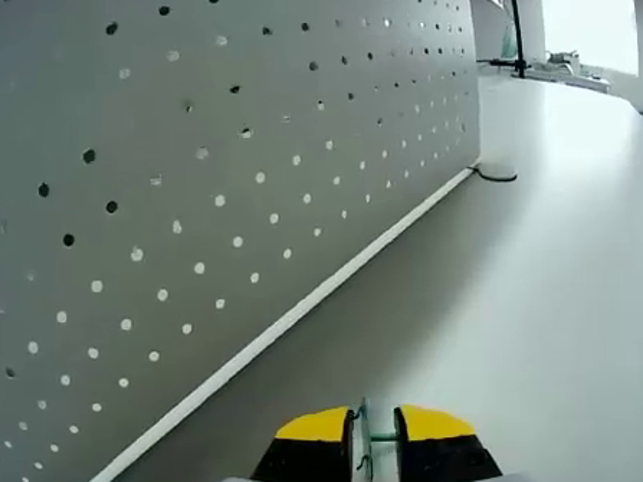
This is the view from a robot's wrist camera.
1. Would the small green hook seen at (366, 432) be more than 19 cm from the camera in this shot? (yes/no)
No
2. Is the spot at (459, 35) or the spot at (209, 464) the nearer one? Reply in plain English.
The spot at (209, 464) is in front.
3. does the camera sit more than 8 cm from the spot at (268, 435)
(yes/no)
Yes
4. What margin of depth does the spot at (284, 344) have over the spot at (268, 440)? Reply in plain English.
Just about 5.6 cm.
